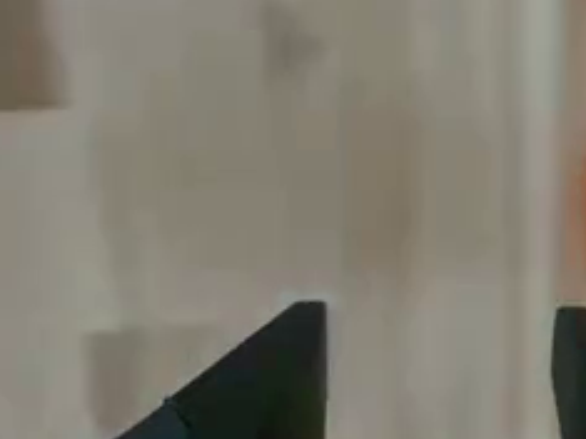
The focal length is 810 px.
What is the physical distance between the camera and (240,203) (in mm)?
155

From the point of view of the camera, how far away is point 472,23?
0.497 ft

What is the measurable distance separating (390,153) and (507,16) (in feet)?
0.114

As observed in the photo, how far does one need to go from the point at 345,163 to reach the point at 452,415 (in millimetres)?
58

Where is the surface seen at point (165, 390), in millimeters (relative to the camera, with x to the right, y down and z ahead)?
(-24, 33, 161)

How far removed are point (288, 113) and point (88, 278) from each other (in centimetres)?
4.8

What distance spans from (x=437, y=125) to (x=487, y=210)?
2.0cm

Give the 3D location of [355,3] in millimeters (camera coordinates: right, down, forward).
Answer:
(12, -40, 149)

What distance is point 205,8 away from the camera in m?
0.147

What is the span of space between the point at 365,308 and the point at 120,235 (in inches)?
1.92

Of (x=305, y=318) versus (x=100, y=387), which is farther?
(x=100, y=387)

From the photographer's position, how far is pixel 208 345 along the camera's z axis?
0.524 ft

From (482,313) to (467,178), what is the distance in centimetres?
2.8

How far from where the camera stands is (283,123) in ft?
0.500

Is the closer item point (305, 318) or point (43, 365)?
point (305, 318)

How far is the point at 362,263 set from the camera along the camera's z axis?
0.159m

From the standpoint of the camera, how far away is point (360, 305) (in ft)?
0.528

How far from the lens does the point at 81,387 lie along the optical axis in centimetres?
15.9

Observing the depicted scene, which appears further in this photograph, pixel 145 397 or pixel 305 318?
pixel 145 397

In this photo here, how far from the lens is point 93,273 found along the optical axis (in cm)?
15.5

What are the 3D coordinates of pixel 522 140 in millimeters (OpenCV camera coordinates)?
(46, -16, 157)
